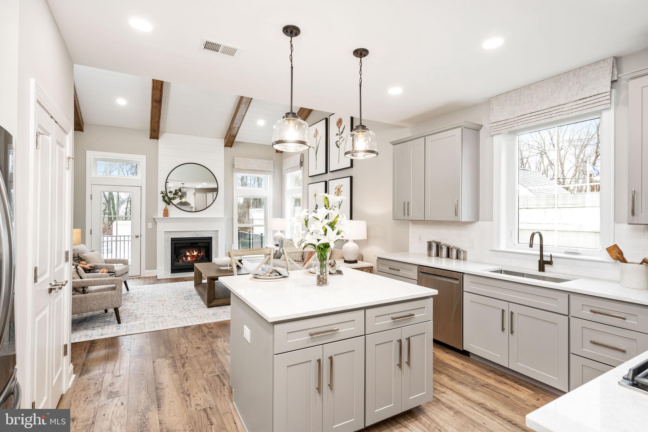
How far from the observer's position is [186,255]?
23.5 feet

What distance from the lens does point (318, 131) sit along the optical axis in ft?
21.0

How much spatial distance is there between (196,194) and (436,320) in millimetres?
5788

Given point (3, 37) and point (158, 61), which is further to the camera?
point (158, 61)

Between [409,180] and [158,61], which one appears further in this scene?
[409,180]

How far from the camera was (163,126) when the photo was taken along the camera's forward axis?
6.77 meters

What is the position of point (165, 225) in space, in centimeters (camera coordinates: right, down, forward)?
(-336, 19, 688)

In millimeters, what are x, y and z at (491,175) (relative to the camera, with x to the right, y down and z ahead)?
(1786, -428, 3453)

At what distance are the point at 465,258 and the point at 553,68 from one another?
1.99 meters

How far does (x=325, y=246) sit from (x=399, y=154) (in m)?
2.34

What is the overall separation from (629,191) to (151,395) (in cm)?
382

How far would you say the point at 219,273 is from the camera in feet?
16.1

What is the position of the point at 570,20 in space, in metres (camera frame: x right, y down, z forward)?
(1.60, -1.27, 2.11)

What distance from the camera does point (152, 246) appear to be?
22.6 feet

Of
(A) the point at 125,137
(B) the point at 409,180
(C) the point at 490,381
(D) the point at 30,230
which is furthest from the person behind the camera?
(A) the point at 125,137

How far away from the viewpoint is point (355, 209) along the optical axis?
5.44 meters

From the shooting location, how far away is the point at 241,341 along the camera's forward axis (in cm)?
217

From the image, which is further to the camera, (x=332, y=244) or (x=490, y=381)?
(x=490, y=381)

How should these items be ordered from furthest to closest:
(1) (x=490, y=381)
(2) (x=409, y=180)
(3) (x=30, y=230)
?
(2) (x=409, y=180)
(1) (x=490, y=381)
(3) (x=30, y=230)

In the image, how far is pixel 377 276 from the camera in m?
2.72

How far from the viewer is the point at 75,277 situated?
3.98 metres

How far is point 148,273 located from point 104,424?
208 inches

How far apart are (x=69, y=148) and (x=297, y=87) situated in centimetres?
205
